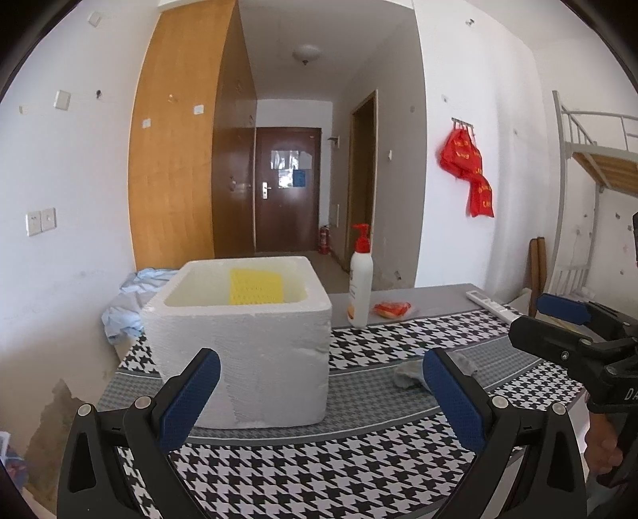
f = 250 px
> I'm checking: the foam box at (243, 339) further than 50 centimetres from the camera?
No
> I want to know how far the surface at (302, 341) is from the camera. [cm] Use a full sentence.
From the viewpoint of this photo, the surface at (302, 341) is 21.2 centimetres away.
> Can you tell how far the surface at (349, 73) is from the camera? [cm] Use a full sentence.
In camera coordinates, the surface at (349, 73) has a depth of 220.8 centimetres.
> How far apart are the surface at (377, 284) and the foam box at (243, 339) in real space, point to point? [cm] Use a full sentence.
The distance from the surface at (377, 284) to the foam box at (243, 339) is 205.2 centimetres.
